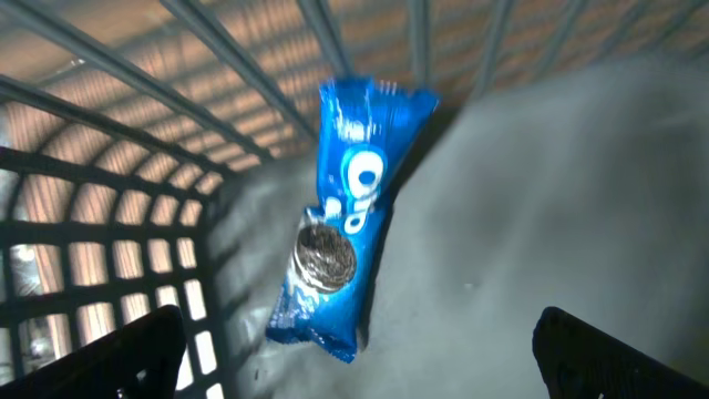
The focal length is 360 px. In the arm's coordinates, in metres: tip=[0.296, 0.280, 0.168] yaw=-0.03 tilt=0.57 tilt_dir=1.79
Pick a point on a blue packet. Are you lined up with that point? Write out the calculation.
Blue packet: pixel (374, 114)
Spot straight below the gripper: (388, 270)
Offset right in the image ≈ -0.002 m
Offset up in the image ≈ 0.082 m
Image right, in the arm's axes = (cos(yaw), sin(yaw)) = (cos(-0.03), sin(-0.03)) = (1.000, -0.030)
Image up, in the arm's axes = (-sin(yaw), cos(yaw)) = (0.030, 1.000)
Move = offset right · image right + offset up · image up = -0.002 · (1.000, -0.030) + 0.082 · (0.030, 1.000) = (0.000, 0.082) m
Goal = tip + move = (0.296, 0.280) + (0.000, 0.082) = (0.296, 0.362) m
Distance to move = √(0.000² + 0.082²) = 0.082 m
Lined up (within 0.02 m)? 0.082 ≥ 0.02, so no
